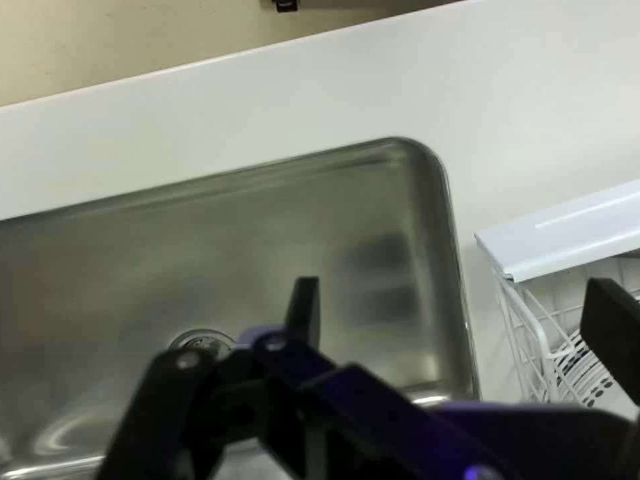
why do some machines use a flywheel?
A flywheel stores rotational energy and helps keep the machine's speed steady.
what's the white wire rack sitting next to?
The white wire rack is next to the metal sink, on its right side.
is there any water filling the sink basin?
No, the basin isn't filled with water.
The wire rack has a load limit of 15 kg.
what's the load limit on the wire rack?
15 kg
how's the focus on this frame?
A bit soft overall
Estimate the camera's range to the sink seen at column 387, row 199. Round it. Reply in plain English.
Along the camera's viewing axis, the sink seen at column 387, row 199 is 61 cm out.
